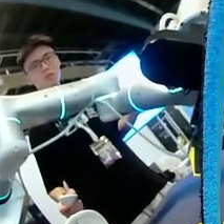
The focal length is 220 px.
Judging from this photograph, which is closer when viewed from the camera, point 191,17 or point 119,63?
point 191,17

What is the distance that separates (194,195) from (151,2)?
23.483 feet

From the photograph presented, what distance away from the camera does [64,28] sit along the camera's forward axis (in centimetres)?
581.2

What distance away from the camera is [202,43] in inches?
8.71

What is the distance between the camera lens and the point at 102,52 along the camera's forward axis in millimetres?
7193

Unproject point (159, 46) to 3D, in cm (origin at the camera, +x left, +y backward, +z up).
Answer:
(-4.8, -23.9, 7.3)

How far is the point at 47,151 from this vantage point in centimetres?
97.6

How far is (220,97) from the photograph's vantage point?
61 mm

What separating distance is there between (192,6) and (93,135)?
2.572ft

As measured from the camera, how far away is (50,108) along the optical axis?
656mm

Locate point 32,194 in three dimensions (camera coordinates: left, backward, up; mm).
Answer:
(1136, -2689, -966)

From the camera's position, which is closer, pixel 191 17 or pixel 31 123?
pixel 191 17

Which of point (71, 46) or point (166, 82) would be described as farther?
point (71, 46)

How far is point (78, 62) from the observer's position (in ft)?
22.817

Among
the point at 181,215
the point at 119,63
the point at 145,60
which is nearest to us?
the point at 145,60

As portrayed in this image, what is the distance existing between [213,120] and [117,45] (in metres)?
7.671

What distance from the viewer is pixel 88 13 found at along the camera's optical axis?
5768mm

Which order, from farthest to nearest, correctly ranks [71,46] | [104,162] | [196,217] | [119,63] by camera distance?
[71,46] > [119,63] > [104,162] > [196,217]

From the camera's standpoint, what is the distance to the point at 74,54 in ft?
22.460

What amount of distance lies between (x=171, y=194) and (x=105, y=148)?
0.359 metres

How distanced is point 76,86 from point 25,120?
0.195 meters

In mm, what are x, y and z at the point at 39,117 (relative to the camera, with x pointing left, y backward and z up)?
(222, -640, -8)

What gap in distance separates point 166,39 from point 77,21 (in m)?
6.174
